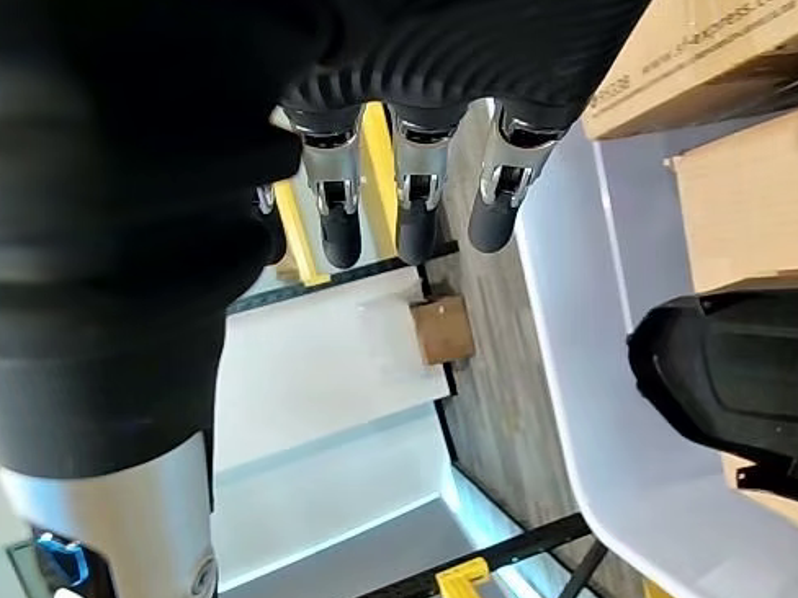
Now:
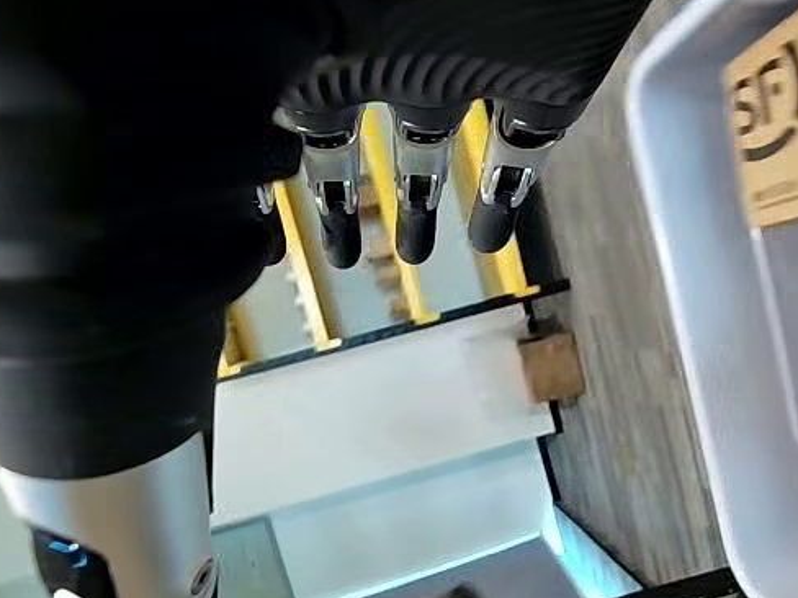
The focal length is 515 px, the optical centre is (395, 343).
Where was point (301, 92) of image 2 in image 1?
on the gripper
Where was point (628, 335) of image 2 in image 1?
[512, 294]
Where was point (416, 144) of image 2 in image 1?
on the gripper
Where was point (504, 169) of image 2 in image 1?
on the gripper
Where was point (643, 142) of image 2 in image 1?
hidden
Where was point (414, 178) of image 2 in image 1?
on the gripper
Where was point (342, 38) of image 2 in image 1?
on the gripper
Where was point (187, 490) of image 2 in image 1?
on the gripper
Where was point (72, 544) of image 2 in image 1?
on the gripper
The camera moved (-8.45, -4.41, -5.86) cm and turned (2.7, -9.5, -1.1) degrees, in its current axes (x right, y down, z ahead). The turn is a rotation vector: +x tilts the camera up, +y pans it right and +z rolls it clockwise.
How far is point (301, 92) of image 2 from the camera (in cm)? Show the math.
Same point in image 1: it moves with the camera, so can't triangulate
Estimated depth ≈ 8.9 cm
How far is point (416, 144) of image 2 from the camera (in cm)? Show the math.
Same point in image 1: it moves with the camera, so can't triangulate
Estimated depth ≈ 14.3 cm
